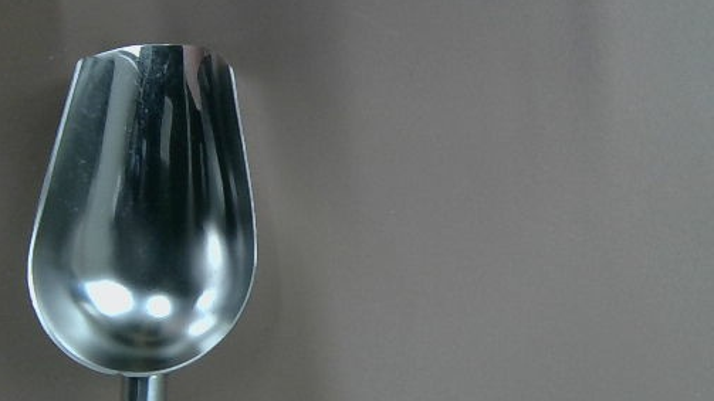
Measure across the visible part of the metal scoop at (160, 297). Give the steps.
Physical span ≈ 9.0 cm
Opposite edges: (31, 297), (246, 297)
Span in pixels = 246 − 31 = 215 px
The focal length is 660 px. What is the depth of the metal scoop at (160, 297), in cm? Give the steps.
Depth = focal length × physical span / span in pixels = 660 × 9.0 / 215 = 27.6 cm
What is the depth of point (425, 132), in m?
0.311
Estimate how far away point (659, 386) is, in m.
0.320
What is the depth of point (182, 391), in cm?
32.7
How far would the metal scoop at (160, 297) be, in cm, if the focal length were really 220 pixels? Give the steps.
Depth = focal length × physical span / span in pixels = 220 × 9.0 / 215 = 9.2 cm
